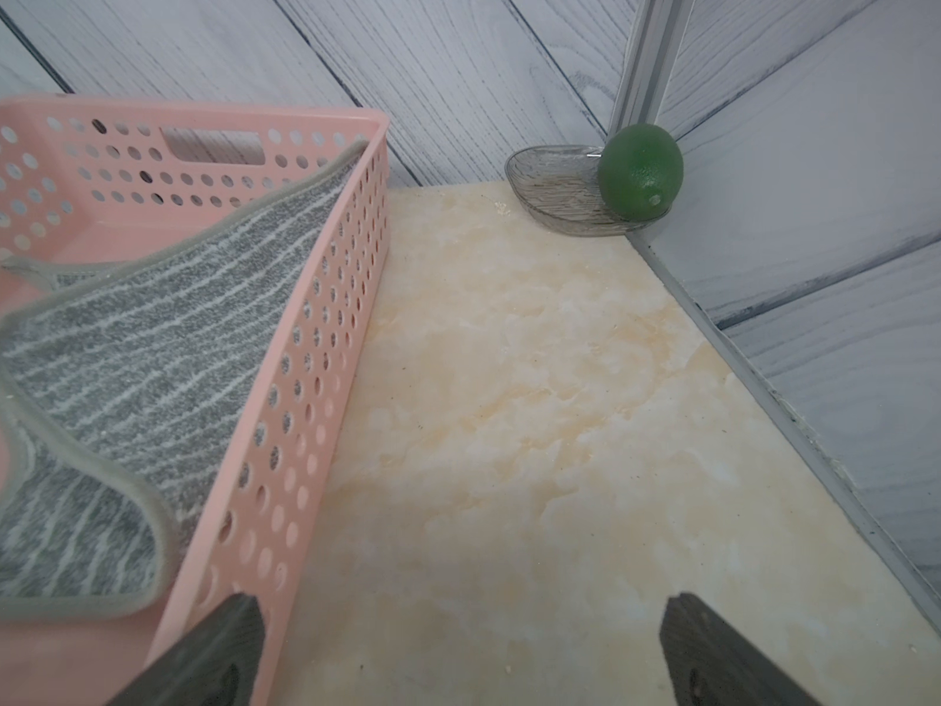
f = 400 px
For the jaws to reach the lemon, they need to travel 12.9 cm right, 8.0 cm up and 28.0 cm forward.
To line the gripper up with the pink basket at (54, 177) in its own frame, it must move 7.4 cm up.
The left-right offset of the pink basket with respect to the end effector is 27.7 cm left.
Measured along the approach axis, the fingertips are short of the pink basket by 21.7 cm.
